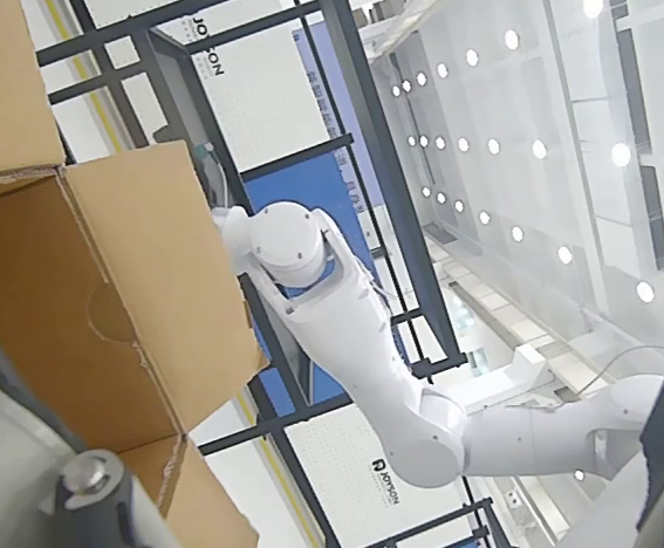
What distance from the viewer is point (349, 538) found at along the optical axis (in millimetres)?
3614

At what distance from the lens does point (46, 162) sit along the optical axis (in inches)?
15.28

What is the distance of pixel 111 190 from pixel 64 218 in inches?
1.69

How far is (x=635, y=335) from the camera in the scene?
6287 millimetres

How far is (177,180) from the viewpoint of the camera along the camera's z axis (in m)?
0.51

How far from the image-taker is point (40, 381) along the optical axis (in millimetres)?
460

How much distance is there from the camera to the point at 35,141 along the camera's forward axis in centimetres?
37.7

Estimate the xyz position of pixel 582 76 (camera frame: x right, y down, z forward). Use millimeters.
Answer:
(2739, -2179, 6006)

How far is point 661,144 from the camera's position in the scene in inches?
211.04

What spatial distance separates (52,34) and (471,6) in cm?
600.7

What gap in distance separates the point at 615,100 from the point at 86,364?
6.41 metres

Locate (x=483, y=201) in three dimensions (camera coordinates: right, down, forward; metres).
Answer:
(2.152, -1.034, 7.936)

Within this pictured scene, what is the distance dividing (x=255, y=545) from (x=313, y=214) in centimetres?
33.8

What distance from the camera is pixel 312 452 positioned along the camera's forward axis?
347.8cm

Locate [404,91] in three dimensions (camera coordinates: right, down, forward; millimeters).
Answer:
(1040, -2591, 8141)

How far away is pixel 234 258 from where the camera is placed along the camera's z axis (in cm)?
63.2
